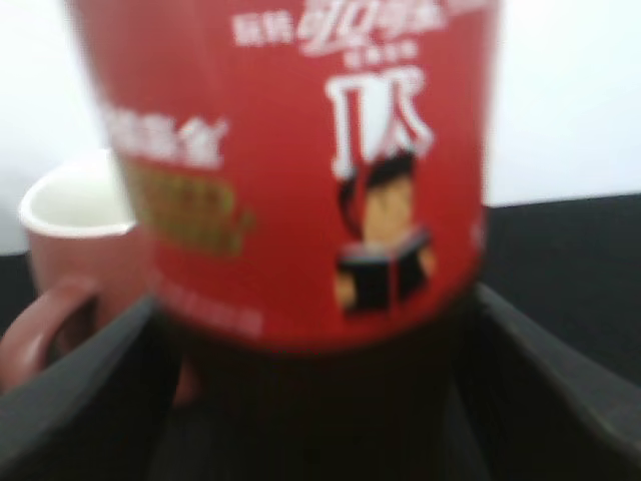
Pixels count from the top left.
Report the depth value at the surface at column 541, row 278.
12.0 inches
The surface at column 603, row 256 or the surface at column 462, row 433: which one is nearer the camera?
the surface at column 462, row 433
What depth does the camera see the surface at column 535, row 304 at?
11.2 inches
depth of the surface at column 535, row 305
11.2 inches
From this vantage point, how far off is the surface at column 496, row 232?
13.9 inches
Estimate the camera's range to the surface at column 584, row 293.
11.3 inches
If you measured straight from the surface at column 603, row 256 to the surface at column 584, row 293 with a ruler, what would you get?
1.7 inches
